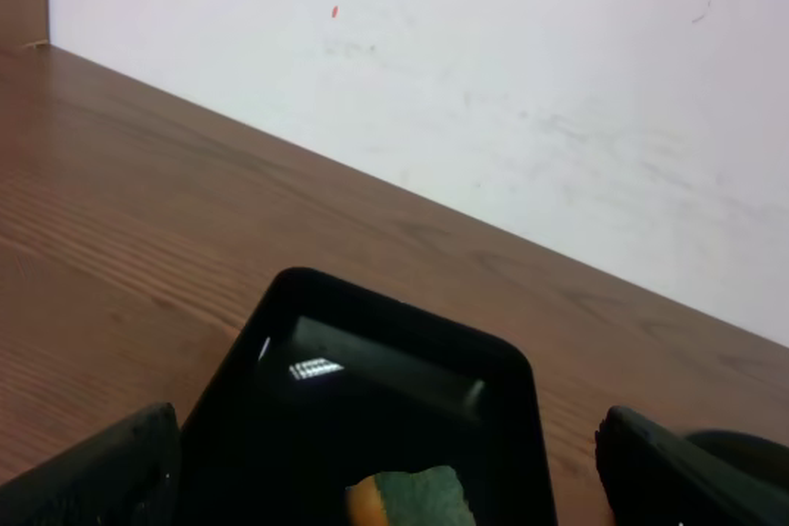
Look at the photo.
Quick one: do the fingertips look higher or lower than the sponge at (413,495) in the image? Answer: higher
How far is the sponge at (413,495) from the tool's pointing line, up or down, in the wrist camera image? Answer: 133 millimeters down
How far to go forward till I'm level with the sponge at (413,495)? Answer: around 88 millimeters
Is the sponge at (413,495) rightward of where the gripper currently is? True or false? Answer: true
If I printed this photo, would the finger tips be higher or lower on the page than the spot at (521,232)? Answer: lower
